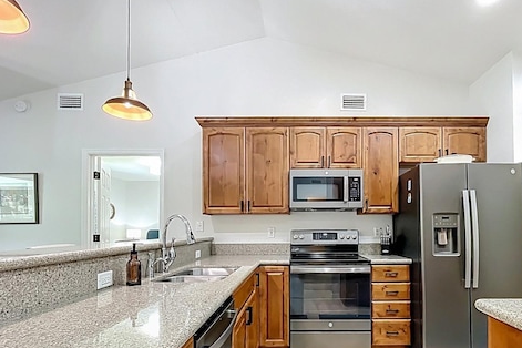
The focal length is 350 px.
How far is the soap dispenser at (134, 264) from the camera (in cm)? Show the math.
Edges: (133, 242), (133, 285)
Actual size ~ 22.5 cm
Size in pixels = 285 - 242 = 43 px
Distance from the camera = focal length * actual size / size in pixels = 350 * 22.5 / 43 = 183.1 cm
